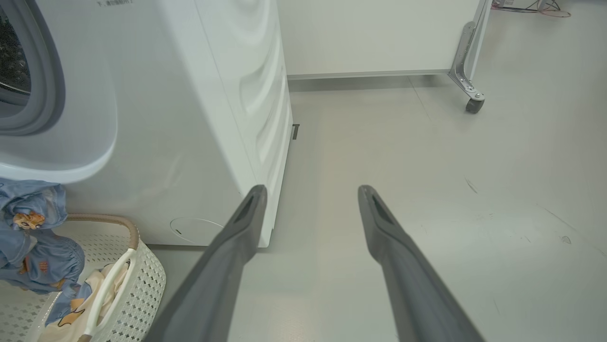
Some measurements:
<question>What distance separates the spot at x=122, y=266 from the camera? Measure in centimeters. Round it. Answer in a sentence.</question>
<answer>The spot at x=122, y=266 sits 31 centimetres from the camera.</answer>
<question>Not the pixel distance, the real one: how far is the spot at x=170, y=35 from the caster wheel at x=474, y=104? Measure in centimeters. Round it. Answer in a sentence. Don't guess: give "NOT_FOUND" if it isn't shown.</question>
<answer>The segment joining the spot at x=170, y=35 and the caster wheel at x=474, y=104 has a length of 85 centimetres.</answer>
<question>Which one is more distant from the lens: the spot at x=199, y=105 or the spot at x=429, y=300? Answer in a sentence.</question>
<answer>Comparing the spot at x=199, y=105 with the spot at x=429, y=300, the object at greater depth is the spot at x=199, y=105.</answer>
